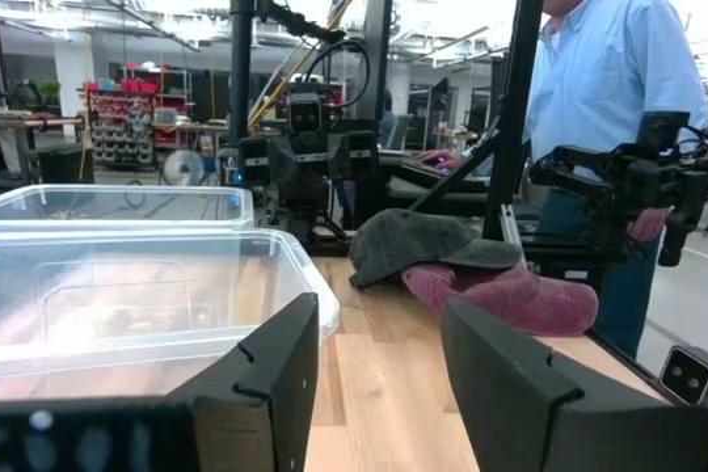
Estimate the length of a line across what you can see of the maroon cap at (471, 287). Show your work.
True size ≈ 22.2 cm
Opposite edges: (404, 272), (596, 316)
Apparent size = sqrt((596 - 404)^2 + (316 - 272)^2) = 197 px
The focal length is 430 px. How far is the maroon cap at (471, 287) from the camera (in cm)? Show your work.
Distance from the camera = focal length * true size / apparent size = 430 * 22.2 / 197 = 48.5 cm
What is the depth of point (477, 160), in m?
0.711
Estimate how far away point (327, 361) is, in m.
0.415
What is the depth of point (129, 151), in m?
3.518
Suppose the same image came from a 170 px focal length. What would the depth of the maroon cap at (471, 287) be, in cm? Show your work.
Distance from the camera = focal length * true size / apparent size = 170 * 22.2 / 197 = 19.2 cm
